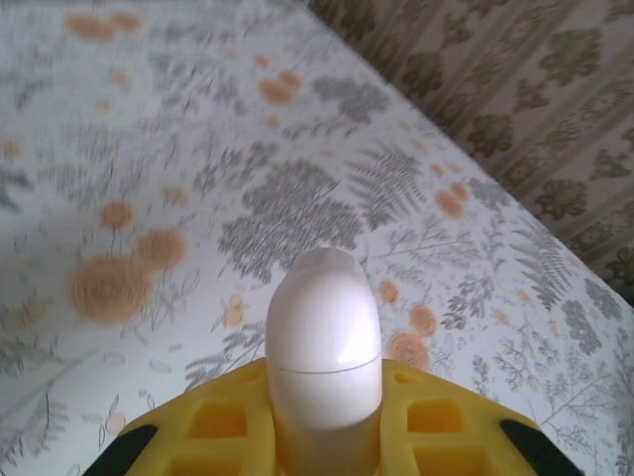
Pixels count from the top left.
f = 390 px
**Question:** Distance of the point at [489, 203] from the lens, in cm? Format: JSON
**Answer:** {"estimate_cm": 50}

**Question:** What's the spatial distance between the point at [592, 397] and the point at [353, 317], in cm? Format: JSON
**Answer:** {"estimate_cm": 44}

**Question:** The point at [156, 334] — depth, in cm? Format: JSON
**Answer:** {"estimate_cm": 23}

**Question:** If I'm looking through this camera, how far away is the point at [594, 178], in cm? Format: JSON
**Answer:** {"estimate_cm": 53}

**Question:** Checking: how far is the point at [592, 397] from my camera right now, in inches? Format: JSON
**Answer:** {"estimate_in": 15}

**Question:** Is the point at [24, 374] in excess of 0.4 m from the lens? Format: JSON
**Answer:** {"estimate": false}

